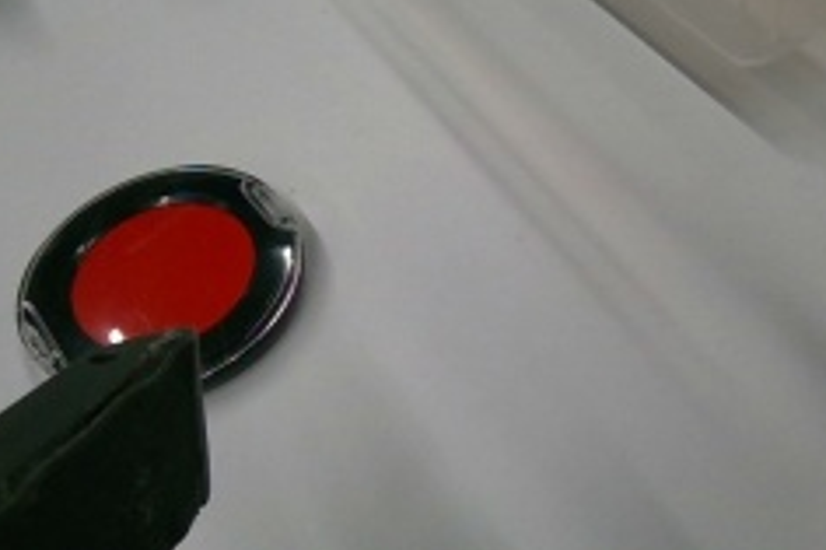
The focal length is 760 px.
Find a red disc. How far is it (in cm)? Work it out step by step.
Pixel: (162, 278)
Endpoints: (75, 282), (252, 260)
Size in pixels = √((252 - 75)² + (282 - 260)²) = 178 px
Actual size ≈ 3.9 cm
Depth = focal length × actual size / size in pixels = 760 × 3.9 / 178 = 16.7 cm
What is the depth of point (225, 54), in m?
0.222
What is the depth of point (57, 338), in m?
0.158
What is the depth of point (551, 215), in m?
0.181
